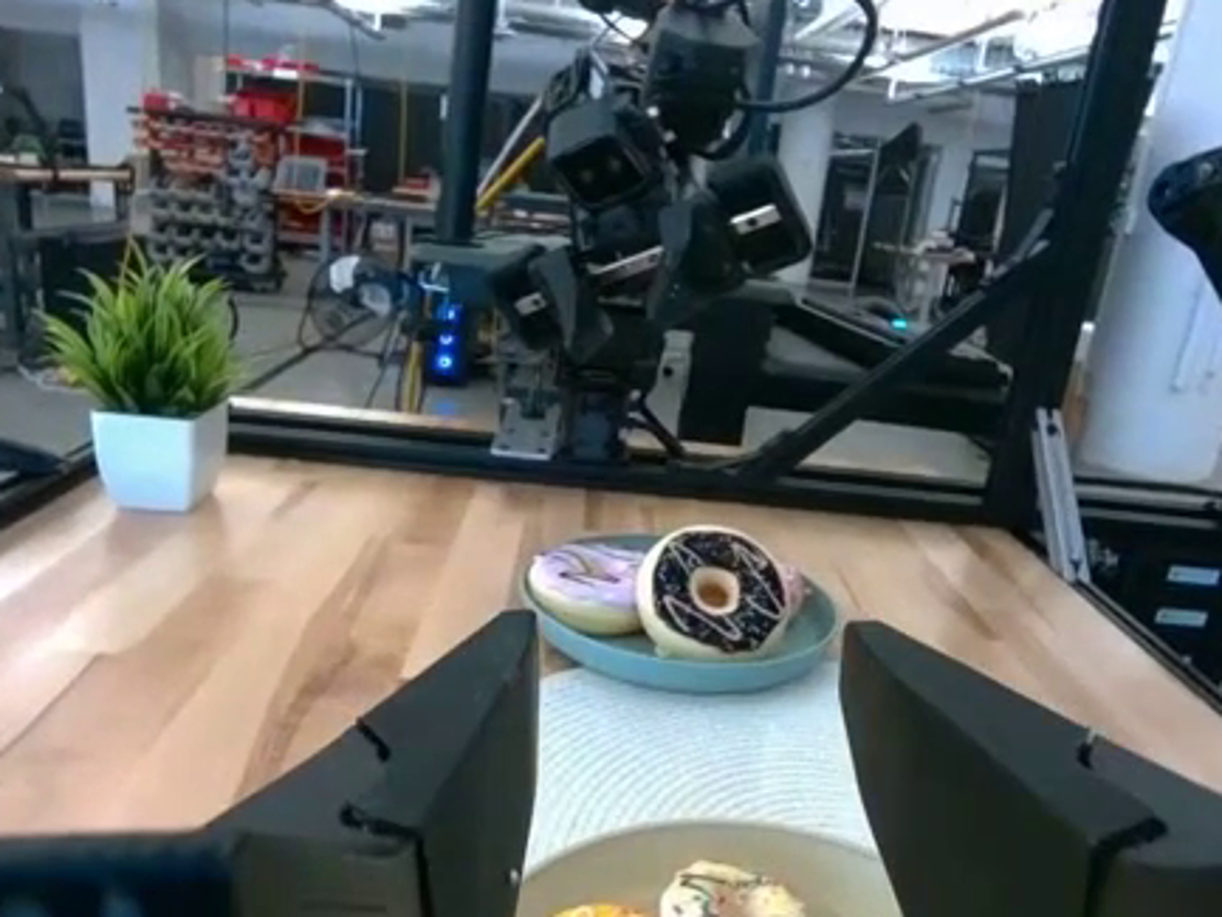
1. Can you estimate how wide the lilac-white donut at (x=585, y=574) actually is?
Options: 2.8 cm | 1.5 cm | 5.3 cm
5.3 cm
